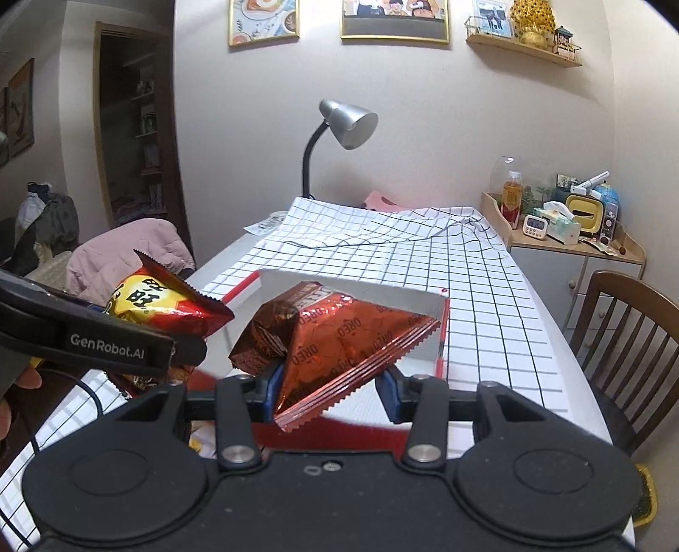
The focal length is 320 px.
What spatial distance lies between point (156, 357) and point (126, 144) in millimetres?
3736

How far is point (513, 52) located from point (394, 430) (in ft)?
4.158

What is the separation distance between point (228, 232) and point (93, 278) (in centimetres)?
62.7

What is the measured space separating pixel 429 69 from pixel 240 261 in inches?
36.05

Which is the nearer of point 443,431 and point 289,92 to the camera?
point 443,431

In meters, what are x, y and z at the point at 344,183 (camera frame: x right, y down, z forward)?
(0.041, -0.399, 1.154)

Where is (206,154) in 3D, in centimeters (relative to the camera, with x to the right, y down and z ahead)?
(-54.3, -57.4, 118.6)

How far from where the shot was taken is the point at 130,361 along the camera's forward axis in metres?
0.101

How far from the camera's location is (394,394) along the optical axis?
3.98 inches

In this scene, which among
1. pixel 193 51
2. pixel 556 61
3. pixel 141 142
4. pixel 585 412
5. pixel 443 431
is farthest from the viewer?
pixel 141 142

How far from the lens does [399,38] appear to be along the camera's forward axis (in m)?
0.844

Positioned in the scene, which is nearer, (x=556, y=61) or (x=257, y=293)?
(x=257, y=293)

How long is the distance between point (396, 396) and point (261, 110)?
124.5cm

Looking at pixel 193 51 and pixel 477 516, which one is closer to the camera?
pixel 477 516

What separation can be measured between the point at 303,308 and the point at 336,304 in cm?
1.4

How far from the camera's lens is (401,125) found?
100.5cm

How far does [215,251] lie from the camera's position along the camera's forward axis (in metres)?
1.394

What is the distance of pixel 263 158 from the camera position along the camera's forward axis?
1.152 metres

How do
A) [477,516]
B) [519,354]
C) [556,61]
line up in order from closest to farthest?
1. [477,516]
2. [519,354]
3. [556,61]

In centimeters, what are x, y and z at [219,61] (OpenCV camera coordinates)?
(-46.6, -92.4, 97.7)

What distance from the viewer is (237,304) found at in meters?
0.417

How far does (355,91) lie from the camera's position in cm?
97.6

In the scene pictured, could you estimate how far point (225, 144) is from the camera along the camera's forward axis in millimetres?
1151
